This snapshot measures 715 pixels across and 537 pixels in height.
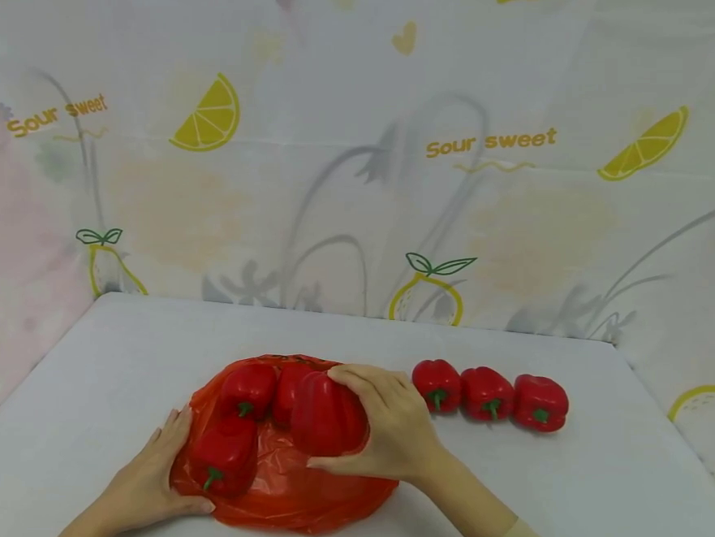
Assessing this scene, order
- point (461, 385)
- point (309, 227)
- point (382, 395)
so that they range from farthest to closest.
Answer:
point (309, 227), point (461, 385), point (382, 395)

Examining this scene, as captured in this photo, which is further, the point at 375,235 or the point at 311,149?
the point at 375,235

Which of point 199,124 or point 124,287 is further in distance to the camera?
point 124,287

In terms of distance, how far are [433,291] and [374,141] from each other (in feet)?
1.00

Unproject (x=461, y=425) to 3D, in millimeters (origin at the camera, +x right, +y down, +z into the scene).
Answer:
(147, 249, 555)

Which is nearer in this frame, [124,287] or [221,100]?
[221,100]

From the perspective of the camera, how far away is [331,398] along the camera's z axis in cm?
36.7

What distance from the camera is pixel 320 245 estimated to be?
63.2 cm

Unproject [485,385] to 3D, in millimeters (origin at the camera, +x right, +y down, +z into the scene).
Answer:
(177, 180, 545)

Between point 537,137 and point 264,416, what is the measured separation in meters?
0.54

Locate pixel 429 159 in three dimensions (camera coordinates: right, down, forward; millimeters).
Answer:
(100, -169, 547)

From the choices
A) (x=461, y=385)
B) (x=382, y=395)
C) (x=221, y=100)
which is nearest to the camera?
(x=382, y=395)

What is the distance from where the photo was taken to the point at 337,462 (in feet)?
1.16

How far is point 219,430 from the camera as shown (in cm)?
44.9

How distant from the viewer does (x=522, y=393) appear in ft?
1.80

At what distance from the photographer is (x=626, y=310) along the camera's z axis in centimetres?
70.0

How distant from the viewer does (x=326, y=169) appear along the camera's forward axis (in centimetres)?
54.9

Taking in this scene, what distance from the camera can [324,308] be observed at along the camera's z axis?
712mm

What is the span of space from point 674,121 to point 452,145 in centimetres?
26.7

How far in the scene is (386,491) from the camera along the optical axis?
0.45 metres

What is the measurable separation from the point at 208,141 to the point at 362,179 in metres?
0.22

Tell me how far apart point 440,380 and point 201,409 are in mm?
331

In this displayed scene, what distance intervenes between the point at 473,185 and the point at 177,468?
561 mm
